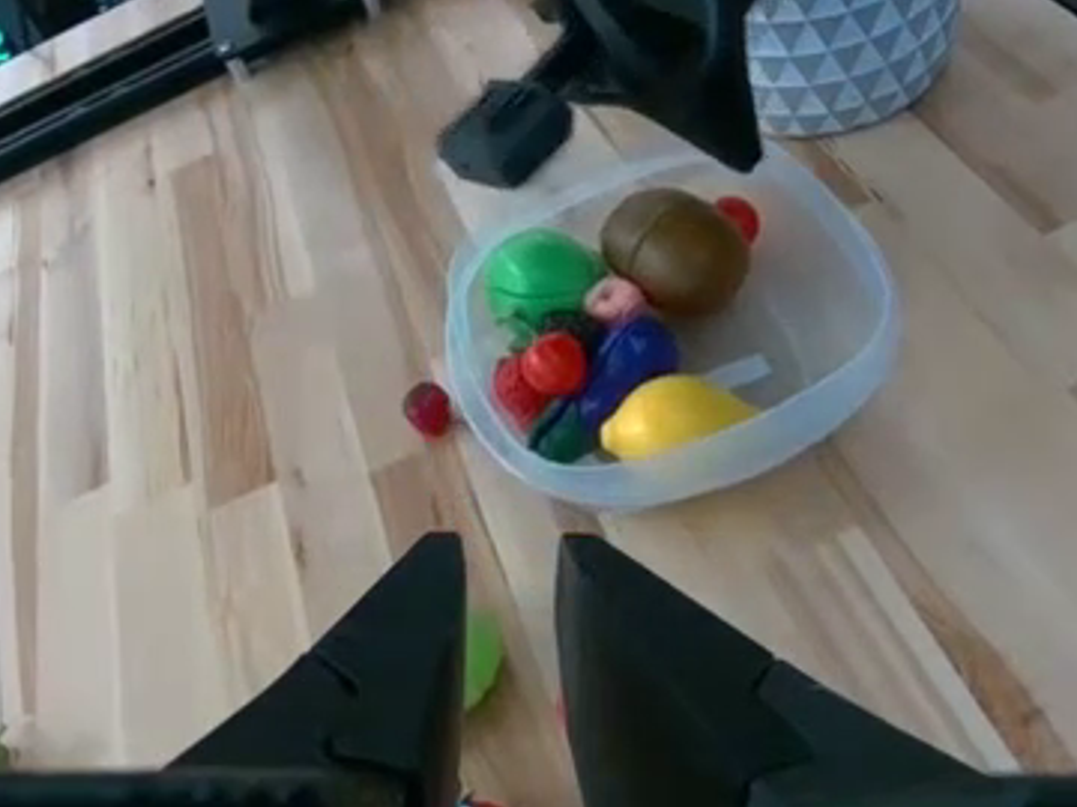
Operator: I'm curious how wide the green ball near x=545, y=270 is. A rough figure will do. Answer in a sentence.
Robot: The estimated width of the green ball near x=545, y=270 is 5 centimeters.
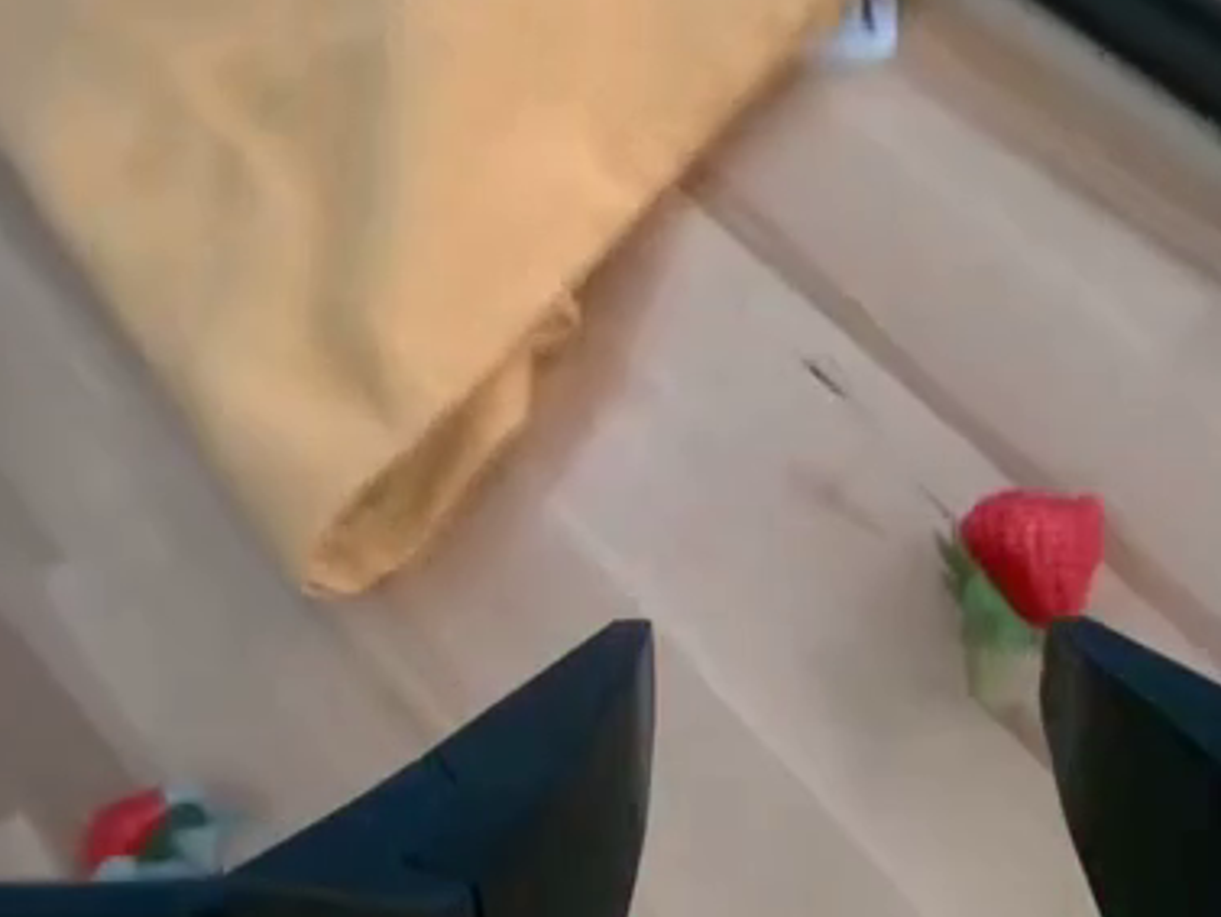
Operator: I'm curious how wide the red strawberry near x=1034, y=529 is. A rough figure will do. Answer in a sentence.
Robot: The estimated width of the red strawberry near x=1034, y=529 is 3 centimeters.
